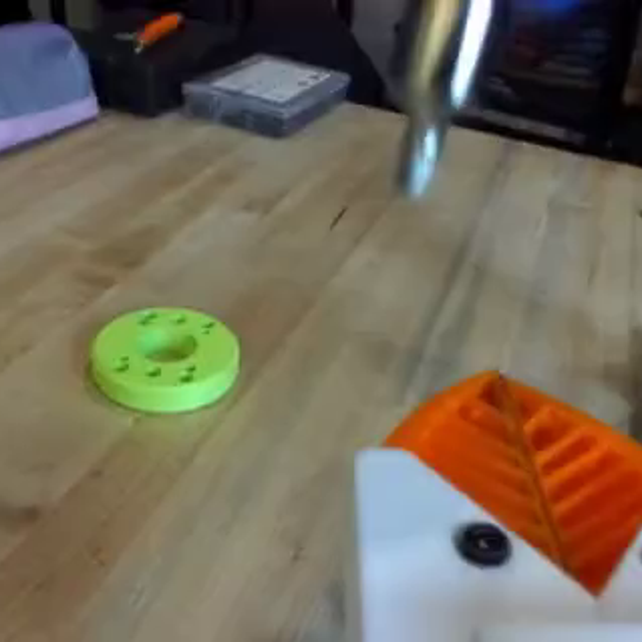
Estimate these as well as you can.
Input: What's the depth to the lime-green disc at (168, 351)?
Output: 465mm
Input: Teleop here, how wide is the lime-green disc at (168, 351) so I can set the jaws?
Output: 86mm
